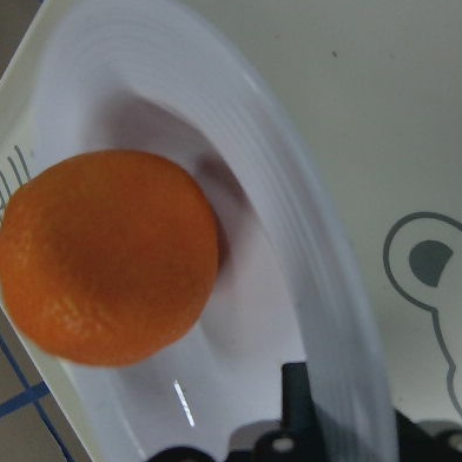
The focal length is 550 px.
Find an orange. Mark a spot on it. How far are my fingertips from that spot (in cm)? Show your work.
Where the fingertips would meet: pixel (324, 397), depth ≈ 16.0 cm
Orange: pixel (107, 252), depth ≈ 13.6 cm
Forward = object depth - fingertip depth = 13.6 - 16.0 = -2.4 cm
Right of the fingertips ≈ -5.6 cm
Down from the fingertips ≈ -4.5 cm
Total distance = √(forward² + right² + down²) = √((-2.4)² + (-5.6)² + (-4.5)²) = 7.6 cm
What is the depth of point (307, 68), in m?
0.183
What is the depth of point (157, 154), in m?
0.167
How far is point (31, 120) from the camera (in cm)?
28.5
